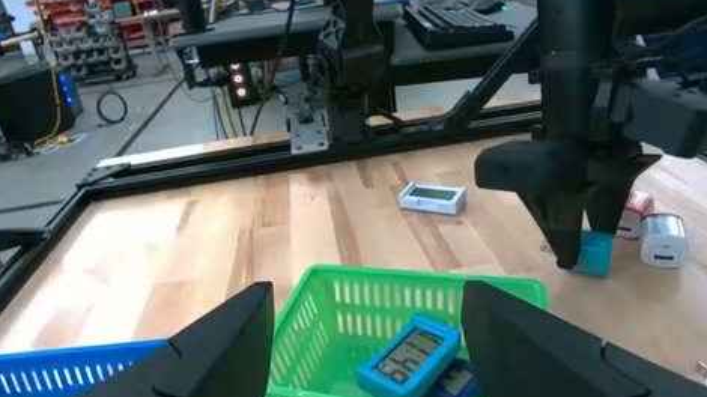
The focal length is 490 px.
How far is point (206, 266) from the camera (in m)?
0.466
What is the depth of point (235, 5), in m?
1.160
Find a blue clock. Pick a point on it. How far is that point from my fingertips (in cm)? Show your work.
Where the fingertips would meet: pixel (373, 298), depth ~ 11.0 cm
Blue clock: pixel (402, 372), depth ~ 27.6 cm
Ahead = object depth - fingertip depth = 27.6 - 11.0 = 16.6 cm
Right of the fingertips ~ 3.2 cm
Down from the fingertips ~ 7.1 cm
Total distance = sqrt(ahead**2 + right**2 + down**2) = sqrt(16.6**2 + 3.2**2 + 7.1**2) = 18.3 cm
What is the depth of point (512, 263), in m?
0.403
